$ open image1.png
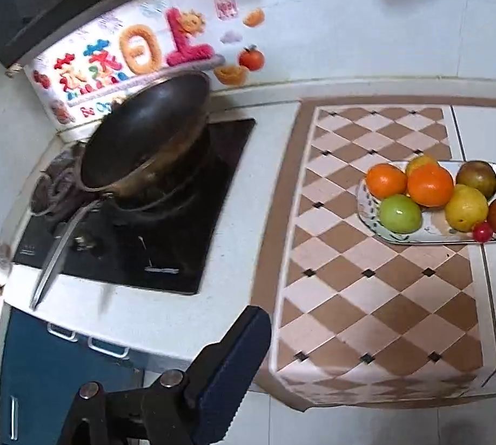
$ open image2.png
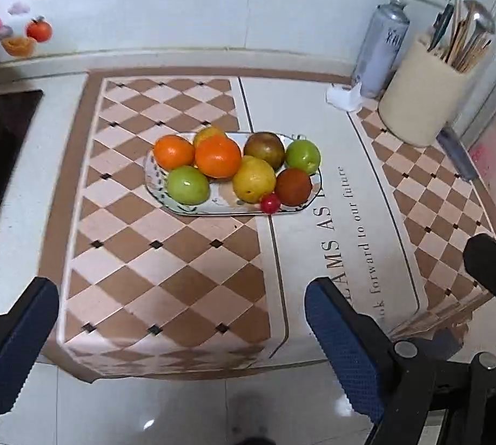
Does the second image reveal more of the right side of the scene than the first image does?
Yes.

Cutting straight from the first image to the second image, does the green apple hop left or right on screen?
Left.

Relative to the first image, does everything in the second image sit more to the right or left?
Left.

